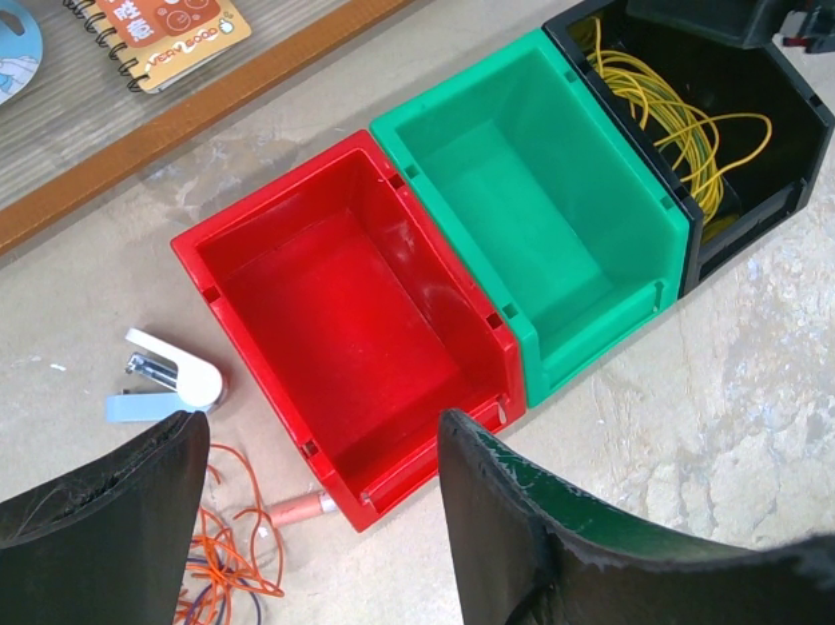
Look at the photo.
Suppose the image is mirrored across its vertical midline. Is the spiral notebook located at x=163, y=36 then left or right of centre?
Right.
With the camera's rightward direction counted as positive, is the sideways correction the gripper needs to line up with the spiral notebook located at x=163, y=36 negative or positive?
Negative.
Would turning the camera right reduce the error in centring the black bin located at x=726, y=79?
Yes.
